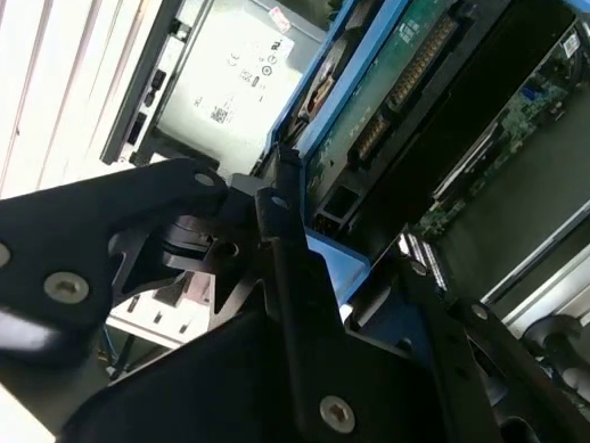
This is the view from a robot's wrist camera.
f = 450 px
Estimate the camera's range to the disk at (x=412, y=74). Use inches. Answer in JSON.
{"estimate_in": 4}
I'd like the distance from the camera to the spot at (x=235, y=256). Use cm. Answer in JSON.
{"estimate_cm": 11}
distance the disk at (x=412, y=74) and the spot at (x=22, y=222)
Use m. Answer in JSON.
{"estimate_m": 0.09}
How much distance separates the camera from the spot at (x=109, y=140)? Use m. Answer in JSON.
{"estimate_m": 0.32}
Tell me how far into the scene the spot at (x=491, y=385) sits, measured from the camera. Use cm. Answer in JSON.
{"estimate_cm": 10}
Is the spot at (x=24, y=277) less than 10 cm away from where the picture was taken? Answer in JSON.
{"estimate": true}
